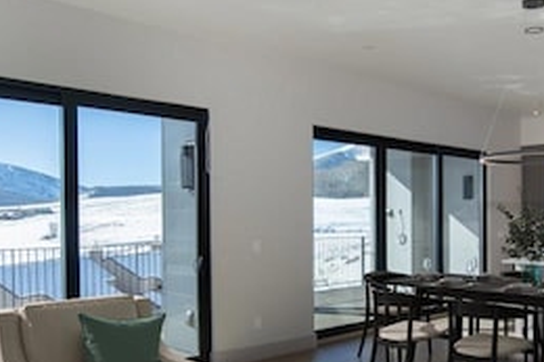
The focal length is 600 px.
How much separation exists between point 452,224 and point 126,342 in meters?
5.64

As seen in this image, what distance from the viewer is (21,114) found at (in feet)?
15.8

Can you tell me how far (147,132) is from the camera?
549 cm

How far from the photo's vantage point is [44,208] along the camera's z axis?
485cm

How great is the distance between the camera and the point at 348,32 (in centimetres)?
530

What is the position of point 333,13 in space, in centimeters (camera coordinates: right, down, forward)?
(51, -129, 482)

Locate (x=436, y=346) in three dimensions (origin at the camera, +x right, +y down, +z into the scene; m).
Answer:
(1.70, 1.70, 5.89)

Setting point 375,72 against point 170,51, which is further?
point 375,72

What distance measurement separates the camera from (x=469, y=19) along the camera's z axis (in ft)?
15.8

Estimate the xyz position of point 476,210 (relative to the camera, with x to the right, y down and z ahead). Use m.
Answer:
(2.96, 0.42, 8.36)

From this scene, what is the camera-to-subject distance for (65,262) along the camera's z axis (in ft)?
15.9

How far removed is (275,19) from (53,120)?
1872 millimetres

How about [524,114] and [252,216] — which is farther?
[524,114]

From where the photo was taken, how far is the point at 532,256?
690 cm

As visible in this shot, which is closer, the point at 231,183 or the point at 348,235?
the point at 231,183

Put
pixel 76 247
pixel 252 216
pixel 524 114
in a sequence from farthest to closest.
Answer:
pixel 524 114
pixel 252 216
pixel 76 247

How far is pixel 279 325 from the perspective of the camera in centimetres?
593

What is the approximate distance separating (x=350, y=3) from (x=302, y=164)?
2027 mm

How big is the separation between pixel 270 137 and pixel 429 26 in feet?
6.08

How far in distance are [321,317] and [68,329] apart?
3.47 m

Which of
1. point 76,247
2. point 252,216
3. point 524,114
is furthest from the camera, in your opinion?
point 524,114

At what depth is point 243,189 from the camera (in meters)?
5.77

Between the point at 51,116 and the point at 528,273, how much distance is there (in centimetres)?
413
